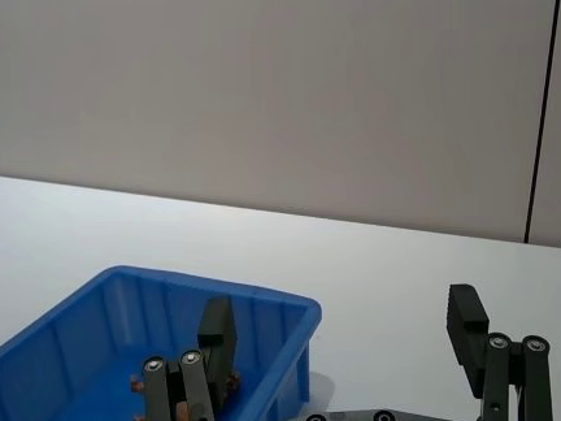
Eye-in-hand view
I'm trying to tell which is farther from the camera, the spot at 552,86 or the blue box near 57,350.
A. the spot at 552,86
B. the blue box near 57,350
A

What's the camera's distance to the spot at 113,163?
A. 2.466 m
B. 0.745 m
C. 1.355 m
B

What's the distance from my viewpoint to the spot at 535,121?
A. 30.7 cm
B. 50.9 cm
B

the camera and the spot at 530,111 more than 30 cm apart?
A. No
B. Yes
B

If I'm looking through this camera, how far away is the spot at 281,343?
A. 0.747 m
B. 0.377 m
B

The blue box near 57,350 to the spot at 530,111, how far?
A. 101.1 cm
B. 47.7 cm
B

